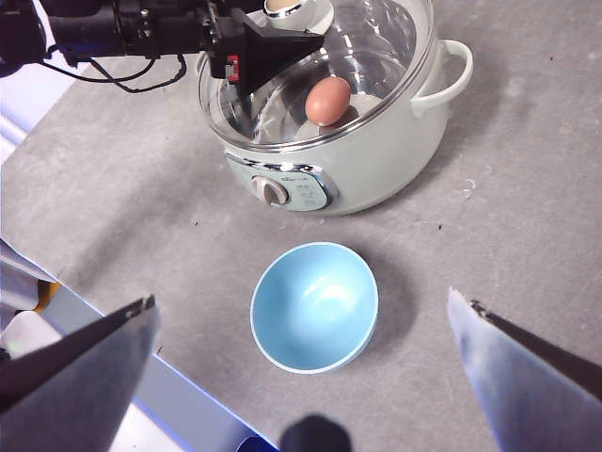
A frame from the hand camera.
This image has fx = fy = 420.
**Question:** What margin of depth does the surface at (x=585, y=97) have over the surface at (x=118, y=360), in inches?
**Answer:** About 13.3 inches.

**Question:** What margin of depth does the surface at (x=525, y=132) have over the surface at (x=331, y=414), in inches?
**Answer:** About 2.5 inches.

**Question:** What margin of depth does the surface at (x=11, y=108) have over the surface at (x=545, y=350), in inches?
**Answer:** About 49.1 inches.

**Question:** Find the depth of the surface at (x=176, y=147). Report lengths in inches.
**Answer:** About 24.9 inches.

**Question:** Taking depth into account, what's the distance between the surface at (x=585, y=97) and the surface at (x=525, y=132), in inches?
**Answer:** About 2.7 inches.

